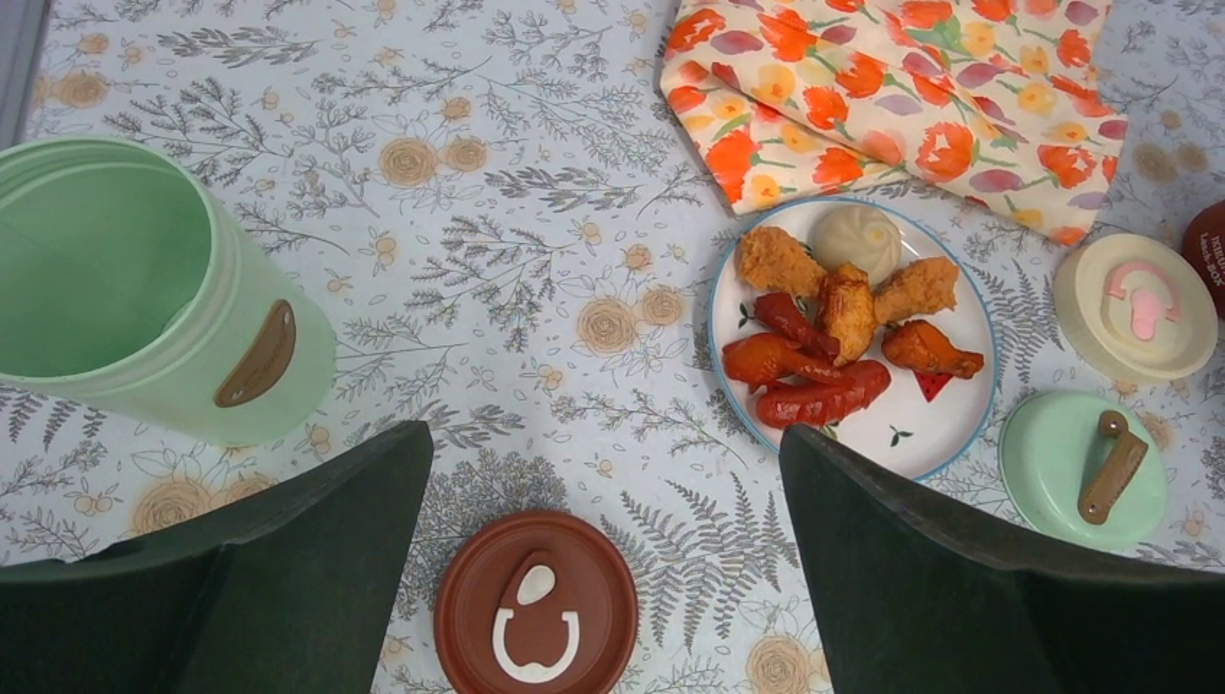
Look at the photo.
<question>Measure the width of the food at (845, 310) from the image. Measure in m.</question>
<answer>Best guess: 0.039 metres.</answer>
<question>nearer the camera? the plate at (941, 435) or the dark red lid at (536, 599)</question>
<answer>I'd say the dark red lid.</answer>
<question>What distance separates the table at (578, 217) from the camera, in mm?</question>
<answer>439 millimetres from the camera.</answer>
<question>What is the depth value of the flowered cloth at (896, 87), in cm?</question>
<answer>About 44.4 centimetres from the camera.</answer>
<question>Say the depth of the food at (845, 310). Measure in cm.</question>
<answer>About 40.5 centimetres.</answer>
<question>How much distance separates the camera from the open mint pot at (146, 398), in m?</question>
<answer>0.254 metres.</answer>
